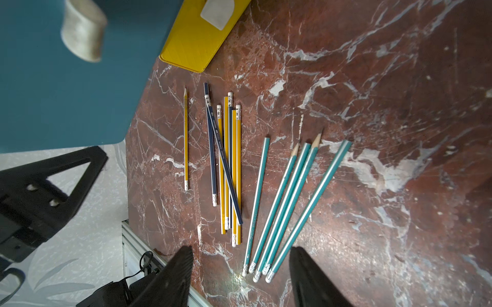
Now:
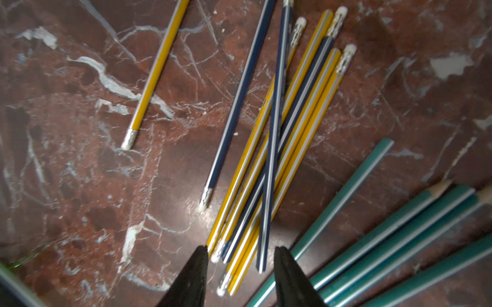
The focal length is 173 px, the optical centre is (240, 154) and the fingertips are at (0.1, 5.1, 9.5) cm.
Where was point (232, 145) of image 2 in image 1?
[217, 170]
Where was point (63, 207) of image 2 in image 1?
[176, 226]
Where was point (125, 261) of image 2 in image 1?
[200, 244]
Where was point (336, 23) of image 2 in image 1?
[229, 100]
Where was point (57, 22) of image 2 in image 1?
[158, 150]
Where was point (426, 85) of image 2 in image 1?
[272, 102]
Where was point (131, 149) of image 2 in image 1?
[188, 189]
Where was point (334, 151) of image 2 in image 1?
[251, 153]
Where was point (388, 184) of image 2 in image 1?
[277, 158]
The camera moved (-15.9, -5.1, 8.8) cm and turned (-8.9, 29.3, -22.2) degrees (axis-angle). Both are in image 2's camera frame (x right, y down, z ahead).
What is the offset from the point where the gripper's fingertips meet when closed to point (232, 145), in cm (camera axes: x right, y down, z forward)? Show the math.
In image 1: (217, 170)
Lens distortion: small
Without the rotation = (217, 170) rotated by (8.9, -29.3, 22.2) degrees = (113, 111)
Shift in x = 113 - 232 = -119 px
Pixels from centre = 113 - 240 = -127 px
Depth = (focal length × move right - pixels from centre × move ahead) / shift = (173 × (-15.9) - (-127) × 8.8) / (-119) = (-2750.7 - (-1117.6)) / (-119) = -1633.1 / (-119) = 13.7 cm
Right of the camera = (x - centre x) × depth / focal length = (232 - 240) × 13.7 / 173 = -0.6 cm
Down from the camera = (y - centre y) × depth / focal length = (145 - 154) × 13.7 / 173 = -0.7 cm
Offset = (right, down, depth) - fingertips = (-0.6, -0.7, 13.7) - (0.1, 5.1, 9.5) = (-0.7, -5.8, 4.2) cm
Would the fingertips close on that exact spot? no
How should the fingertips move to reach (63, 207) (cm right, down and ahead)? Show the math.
In image 1: (176, 226)
Lens distortion: small, but non-square pixels can throw off triangulation
Depth by eye ≈ 17.3 cm
Right of the camera ≈ -17.7 cm
Down from the camera ≈ 4.9 cm
Offset = (right, down, depth) - fingertips = (-17.7, 4.9, 17.3) - (0.1, 5.1, 9.5) = (-17.8, -0.2, 7.8) cm
Would the fingertips close on that exact spot? no
